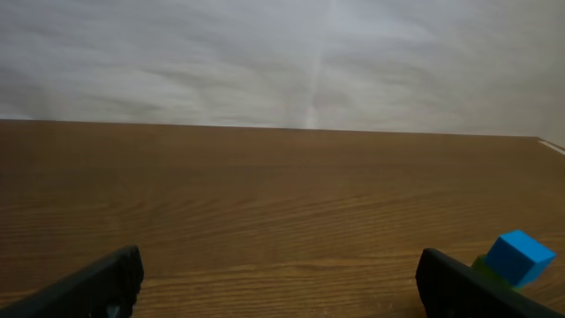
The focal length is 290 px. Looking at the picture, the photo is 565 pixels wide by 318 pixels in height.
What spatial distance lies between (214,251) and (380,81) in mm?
545

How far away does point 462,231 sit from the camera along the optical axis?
0.422 meters

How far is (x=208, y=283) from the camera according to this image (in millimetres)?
292

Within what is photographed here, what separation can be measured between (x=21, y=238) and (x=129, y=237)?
4.28 inches

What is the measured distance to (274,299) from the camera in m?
0.287

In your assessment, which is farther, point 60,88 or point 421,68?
point 421,68

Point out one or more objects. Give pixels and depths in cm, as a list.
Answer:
- blue cube (519,257): 22.8 cm

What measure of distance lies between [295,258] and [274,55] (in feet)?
1.358

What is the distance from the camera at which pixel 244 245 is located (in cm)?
34.4

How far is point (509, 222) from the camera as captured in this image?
46.3 cm

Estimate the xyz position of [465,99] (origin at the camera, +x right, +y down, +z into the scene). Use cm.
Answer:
(50.2, -16.0, 75.1)

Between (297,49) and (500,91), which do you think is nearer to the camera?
(297,49)

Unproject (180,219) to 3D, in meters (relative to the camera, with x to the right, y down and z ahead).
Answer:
(-0.123, 0.077, 0.367)

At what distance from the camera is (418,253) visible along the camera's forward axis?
372mm

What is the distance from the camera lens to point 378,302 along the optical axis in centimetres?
30.0

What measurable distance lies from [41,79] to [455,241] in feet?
2.404

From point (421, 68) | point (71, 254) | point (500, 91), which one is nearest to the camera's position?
point (71, 254)

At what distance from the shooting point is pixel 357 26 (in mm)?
591
